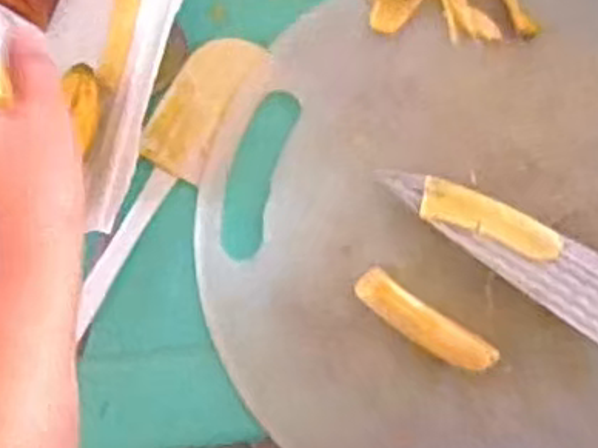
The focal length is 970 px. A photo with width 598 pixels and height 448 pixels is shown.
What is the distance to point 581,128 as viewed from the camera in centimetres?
51.8

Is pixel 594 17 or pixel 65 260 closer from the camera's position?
pixel 65 260

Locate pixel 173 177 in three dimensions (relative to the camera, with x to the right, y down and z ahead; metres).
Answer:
(-0.069, -0.026, 0.534)

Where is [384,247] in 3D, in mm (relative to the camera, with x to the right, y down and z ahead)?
(45, 12, 517)

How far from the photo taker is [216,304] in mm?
528

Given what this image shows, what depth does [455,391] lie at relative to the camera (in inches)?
20.43

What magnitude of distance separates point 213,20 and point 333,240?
14.1 cm

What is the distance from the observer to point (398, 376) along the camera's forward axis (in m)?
0.523

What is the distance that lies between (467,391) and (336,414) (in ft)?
0.229

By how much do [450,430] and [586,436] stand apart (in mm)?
68

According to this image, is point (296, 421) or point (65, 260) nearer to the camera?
point (65, 260)

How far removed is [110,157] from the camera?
521 millimetres

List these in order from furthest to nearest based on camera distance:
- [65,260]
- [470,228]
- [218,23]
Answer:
[218,23]
[470,228]
[65,260]

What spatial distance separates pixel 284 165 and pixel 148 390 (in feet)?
0.475

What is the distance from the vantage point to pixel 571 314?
0.472m

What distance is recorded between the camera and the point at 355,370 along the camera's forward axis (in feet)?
1.718

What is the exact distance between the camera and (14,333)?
15.27 inches

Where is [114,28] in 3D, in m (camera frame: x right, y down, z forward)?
(-0.103, -0.110, 0.539)

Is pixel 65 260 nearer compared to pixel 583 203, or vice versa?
pixel 65 260

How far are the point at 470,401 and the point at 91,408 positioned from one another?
0.205m

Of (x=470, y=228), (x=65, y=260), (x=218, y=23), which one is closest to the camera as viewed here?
(x=65, y=260)

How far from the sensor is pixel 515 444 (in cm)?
51.5

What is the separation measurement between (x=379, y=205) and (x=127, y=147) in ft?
0.455
